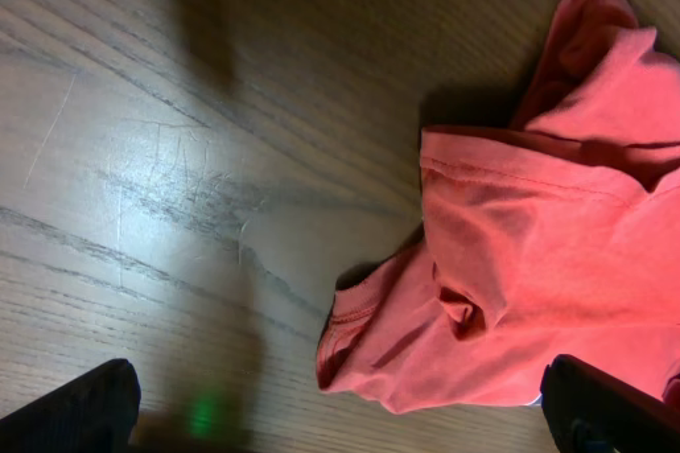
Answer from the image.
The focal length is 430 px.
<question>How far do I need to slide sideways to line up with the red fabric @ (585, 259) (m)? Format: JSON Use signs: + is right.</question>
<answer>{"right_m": 0.127}</answer>
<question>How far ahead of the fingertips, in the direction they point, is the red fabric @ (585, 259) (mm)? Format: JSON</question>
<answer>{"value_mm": 121}</answer>
